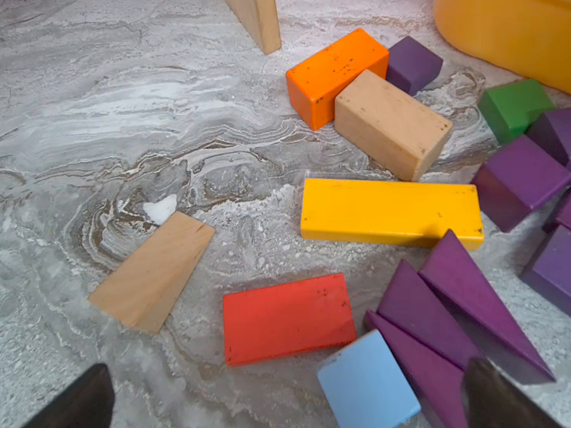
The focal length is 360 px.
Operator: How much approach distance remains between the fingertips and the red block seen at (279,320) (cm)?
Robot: About 5.7 centimetres, forward only.
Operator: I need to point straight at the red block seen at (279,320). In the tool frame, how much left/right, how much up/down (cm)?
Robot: Aligning the claw with the red block seen at (279,320) in the end effector's frame takes 0.4 centimetres left and 4.3 centimetres down.
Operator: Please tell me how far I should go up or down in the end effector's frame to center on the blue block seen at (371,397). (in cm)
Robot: Move 4.3 centimetres down.
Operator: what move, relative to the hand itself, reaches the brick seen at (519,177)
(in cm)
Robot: To get to the brick seen at (519,177): 11.1 centimetres right, 1.0 centimetres up and 9.0 centimetres forward.
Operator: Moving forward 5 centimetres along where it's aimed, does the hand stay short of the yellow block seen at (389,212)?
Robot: Yes.
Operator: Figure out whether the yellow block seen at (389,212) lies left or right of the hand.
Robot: Confirmed: right.
